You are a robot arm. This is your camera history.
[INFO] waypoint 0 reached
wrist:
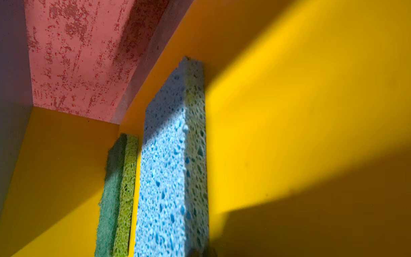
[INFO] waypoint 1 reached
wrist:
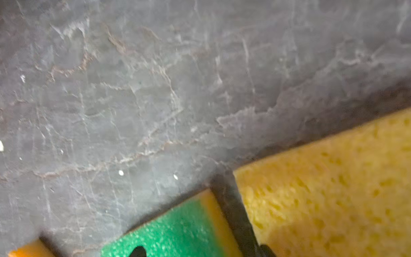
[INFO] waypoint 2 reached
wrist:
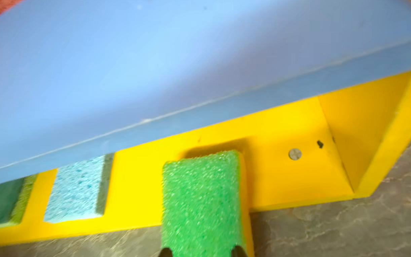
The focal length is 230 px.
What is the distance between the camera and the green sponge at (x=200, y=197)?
roughly 17.8 cm
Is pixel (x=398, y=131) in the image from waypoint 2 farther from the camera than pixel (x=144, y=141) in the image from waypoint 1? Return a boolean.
false
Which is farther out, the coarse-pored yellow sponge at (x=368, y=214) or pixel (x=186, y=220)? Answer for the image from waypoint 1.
pixel (x=186, y=220)
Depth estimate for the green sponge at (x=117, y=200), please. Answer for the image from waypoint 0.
roughly 21.3 cm
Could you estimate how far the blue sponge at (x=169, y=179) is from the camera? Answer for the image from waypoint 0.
roughly 12.6 cm
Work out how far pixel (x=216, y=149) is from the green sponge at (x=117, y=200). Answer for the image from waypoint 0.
roughly 14.3 cm
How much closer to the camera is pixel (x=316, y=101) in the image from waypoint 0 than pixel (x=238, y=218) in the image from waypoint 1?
4.1 cm
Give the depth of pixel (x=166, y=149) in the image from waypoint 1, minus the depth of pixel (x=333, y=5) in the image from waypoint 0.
5.4 cm
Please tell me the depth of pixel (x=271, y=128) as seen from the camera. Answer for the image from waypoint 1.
roughly 11.1 cm
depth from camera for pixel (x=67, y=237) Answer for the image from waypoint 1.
roughly 15.8 cm
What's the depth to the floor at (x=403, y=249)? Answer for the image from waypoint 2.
roughly 14.7 cm
